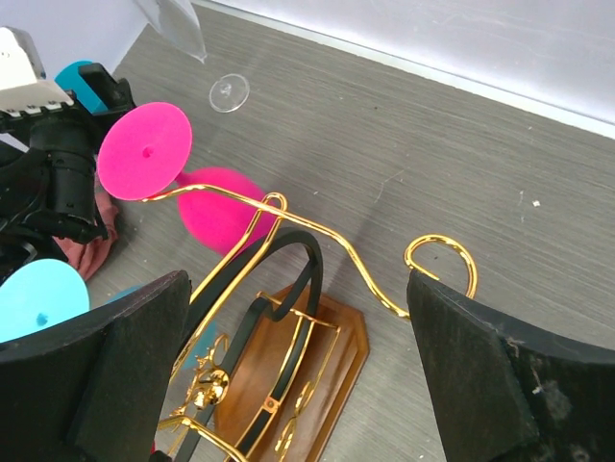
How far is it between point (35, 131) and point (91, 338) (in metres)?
0.369

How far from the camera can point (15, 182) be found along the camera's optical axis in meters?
0.304

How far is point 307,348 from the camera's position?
0.435 metres

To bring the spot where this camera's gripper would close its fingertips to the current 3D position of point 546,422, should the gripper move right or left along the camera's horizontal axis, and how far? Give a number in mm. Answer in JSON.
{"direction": "right", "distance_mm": 45}

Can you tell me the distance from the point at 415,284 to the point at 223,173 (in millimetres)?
241

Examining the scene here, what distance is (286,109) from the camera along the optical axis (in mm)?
553

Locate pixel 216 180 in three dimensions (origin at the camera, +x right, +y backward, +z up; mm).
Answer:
(-74, -328, 48)

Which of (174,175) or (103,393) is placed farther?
(174,175)

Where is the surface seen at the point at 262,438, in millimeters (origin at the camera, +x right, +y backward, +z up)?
(-44, -420, -227)

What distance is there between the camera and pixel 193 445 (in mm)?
252

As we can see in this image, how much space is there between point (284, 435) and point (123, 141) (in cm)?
34.1

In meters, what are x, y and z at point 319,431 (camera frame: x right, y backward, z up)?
(0.019, -0.412, -0.215)

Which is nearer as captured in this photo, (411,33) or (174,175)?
(174,175)

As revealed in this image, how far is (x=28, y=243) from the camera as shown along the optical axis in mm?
331

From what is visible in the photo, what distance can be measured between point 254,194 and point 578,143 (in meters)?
0.378

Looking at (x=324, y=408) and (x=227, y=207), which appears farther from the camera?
(x=324, y=408)

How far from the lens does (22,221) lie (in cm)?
32.0

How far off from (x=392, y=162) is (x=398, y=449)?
13.13 inches

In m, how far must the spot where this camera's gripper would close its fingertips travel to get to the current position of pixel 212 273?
0.079

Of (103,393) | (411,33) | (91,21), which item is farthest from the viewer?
(91,21)

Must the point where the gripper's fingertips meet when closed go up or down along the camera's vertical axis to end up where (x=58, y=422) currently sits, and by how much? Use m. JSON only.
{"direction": "down", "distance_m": 0.018}

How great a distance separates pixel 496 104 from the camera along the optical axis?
18.49 inches

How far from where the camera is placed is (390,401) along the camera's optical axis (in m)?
0.412

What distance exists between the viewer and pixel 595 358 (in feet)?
0.205

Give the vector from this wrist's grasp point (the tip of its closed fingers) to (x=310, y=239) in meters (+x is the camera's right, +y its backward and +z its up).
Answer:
(0.009, -0.165, 0.015)

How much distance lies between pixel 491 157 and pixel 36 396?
49.3cm

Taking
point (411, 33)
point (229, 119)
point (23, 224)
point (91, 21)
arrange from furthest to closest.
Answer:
1. point (91, 21)
2. point (229, 119)
3. point (411, 33)
4. point (23, 224)
